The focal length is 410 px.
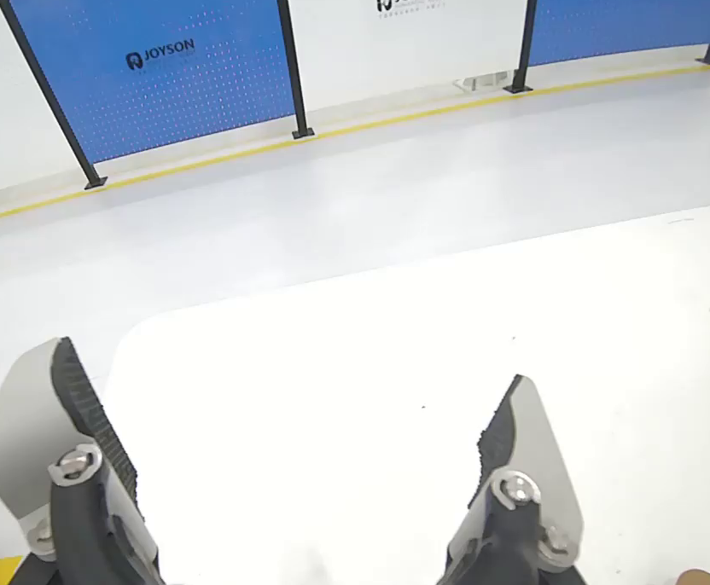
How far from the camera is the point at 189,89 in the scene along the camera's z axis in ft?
8.081

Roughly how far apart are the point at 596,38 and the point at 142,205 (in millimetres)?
2995

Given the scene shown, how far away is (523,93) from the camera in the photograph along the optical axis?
9.740 ft

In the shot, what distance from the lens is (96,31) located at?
2.157 metres

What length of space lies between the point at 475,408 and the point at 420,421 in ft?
0.145

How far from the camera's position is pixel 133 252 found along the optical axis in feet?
6.342

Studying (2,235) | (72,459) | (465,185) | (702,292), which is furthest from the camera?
(2,235)

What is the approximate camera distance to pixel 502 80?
2.970 meters

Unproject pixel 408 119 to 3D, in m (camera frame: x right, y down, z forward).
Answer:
(0.325, -1.080, 2.831)

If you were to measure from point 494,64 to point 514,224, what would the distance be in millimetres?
1565

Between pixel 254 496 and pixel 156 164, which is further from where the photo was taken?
pixel 156 164

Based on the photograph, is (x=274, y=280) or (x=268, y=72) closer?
(x=274, y=280)

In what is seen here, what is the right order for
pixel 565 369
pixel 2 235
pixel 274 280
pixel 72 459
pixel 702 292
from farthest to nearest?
pixel 2 235 → pixel 274 280 → pixel 702 292 → pixel 565 369 → pixel 72 459

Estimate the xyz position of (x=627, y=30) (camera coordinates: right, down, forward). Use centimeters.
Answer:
(169.6, -163.4, 292.4)

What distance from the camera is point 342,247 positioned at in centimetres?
179.6

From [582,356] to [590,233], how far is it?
18.8 cm

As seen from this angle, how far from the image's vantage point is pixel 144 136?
2.537 metres

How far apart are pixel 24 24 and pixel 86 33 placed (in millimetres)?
319

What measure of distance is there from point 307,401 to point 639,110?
9.763 ft

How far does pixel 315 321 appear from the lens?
416mm

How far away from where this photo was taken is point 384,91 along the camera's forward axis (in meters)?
2.798

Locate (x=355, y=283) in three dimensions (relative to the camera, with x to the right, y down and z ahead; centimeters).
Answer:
(0.0, -0.9, 45.7)

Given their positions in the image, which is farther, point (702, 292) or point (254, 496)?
point (702, 292)
